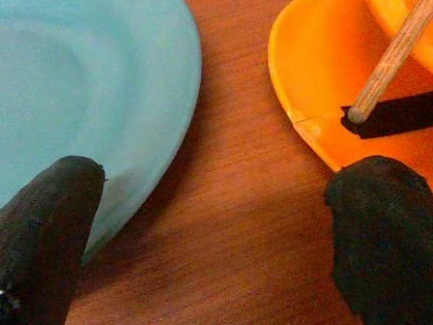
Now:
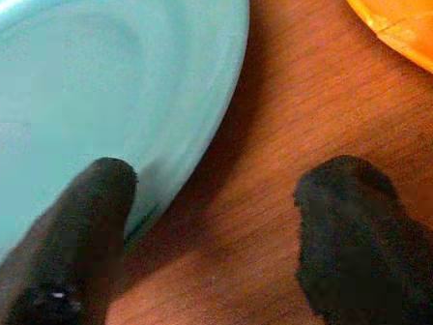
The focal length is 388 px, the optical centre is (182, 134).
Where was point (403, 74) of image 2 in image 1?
[307, 160]
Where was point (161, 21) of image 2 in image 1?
[112, 63]
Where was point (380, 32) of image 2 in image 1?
[295, 123]
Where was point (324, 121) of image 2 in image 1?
[239, 186]
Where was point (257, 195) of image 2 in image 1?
[172, 243]
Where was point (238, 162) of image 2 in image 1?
[160, 209]
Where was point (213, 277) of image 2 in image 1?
[119, 314]
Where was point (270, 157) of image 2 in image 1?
[188, 209]
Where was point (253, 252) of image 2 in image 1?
[160, 295]
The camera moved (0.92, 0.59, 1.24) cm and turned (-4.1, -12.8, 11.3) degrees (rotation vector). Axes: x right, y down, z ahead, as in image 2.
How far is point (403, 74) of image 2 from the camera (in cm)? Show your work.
In image 1: (307, 160)
Lens distortion: small
Corrected for the turn = (307, 160) rotated by (4.1, 12.8, -11.3) degrees = (412, 97)
Shift in y = 97 − 74 = 23 px
Pixels from centre = 97 − 134 = -37 px
Depth = (focal length × move down − pixels from centre × move ahead) / shift = (388 × 0.59 − (-37) × 1.24) / 23 = (228.92 − (-45.88)) / 23 = 274.8 / 23 = 11.9 cm
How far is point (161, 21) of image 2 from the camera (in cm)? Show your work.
In image 1: (112, 63)
Lens distortion: small
Corrected for the turn = (112, 63) rotated by (4.1, 12.8, -11.3) degrees = (183, 42)
Shift in x = 183 − 161 = 22 px
Pixels from centre = 183 − 182 = 1 px
Depth = (focal length × move right − pixels from centre × move ahead) / shift = (388 × 0.92 − 1 × 1.24) / 22 = (356.96 − 1.24) / 22 = 355.72 / 22 = 16.2 cm
